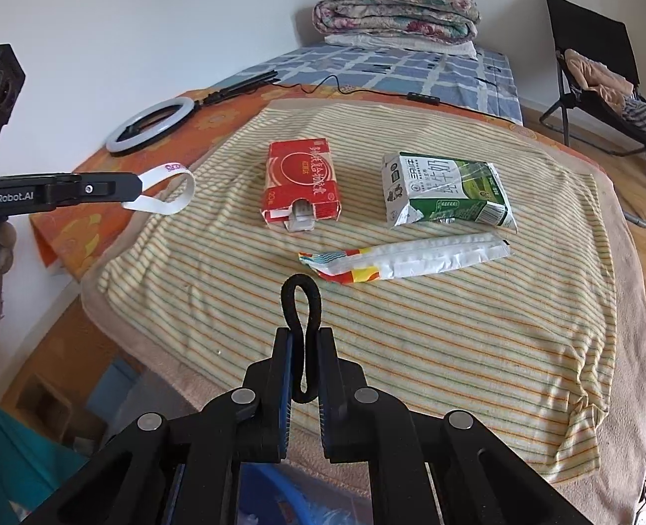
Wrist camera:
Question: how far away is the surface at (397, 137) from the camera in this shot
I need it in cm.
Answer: 39.9 centimetres

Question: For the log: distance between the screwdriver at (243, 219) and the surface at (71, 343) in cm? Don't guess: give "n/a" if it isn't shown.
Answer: n/a

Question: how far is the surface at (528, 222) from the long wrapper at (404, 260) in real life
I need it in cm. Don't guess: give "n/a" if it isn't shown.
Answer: 16.9 centimetres

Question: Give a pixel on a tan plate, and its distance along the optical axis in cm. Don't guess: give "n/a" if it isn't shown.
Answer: n/a

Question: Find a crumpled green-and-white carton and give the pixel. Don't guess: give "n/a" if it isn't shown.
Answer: (444, 191)

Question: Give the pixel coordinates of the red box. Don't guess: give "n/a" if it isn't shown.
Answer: (300, 185)

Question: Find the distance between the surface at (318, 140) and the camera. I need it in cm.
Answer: 37.5 centimetres

